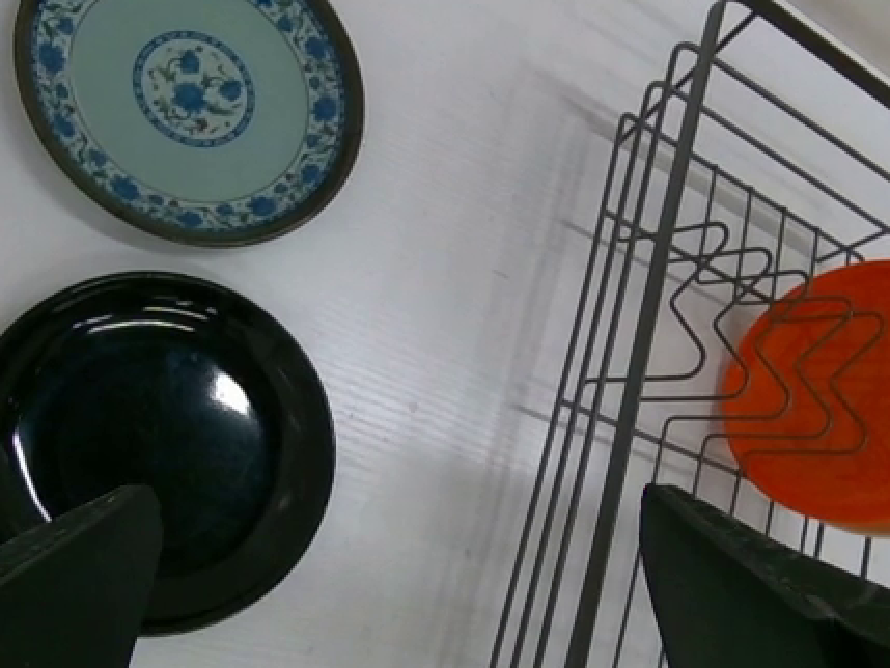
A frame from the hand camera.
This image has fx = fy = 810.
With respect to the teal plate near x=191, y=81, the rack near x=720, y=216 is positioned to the right in the frame.
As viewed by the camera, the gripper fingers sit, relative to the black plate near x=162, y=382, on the right.
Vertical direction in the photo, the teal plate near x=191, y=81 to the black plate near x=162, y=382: down.
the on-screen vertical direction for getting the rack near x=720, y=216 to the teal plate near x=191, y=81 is up
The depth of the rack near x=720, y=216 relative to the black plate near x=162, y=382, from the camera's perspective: farther.
